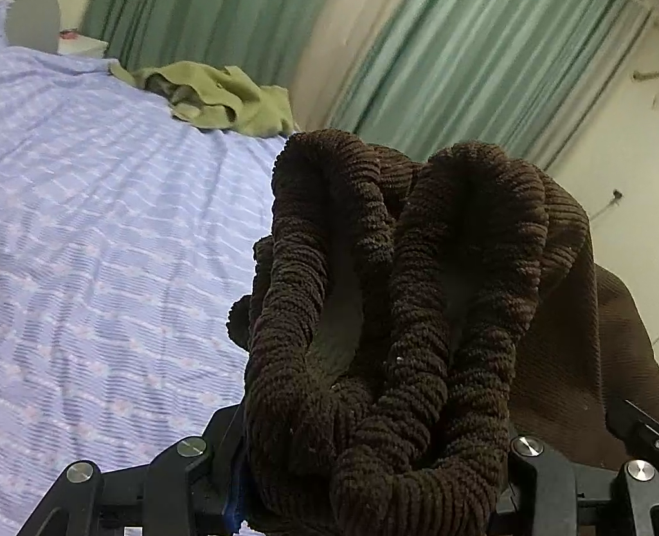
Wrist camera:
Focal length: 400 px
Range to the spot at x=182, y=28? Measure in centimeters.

186.9 cm or so.

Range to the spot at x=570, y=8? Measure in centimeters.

180.4 cm or so.

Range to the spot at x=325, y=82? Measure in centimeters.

214.0 cm or so.

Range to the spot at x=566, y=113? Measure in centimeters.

228.5 cm or so.

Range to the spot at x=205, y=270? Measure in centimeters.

70.4 cm or so.

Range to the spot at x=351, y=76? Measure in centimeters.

212.2 cm or so.

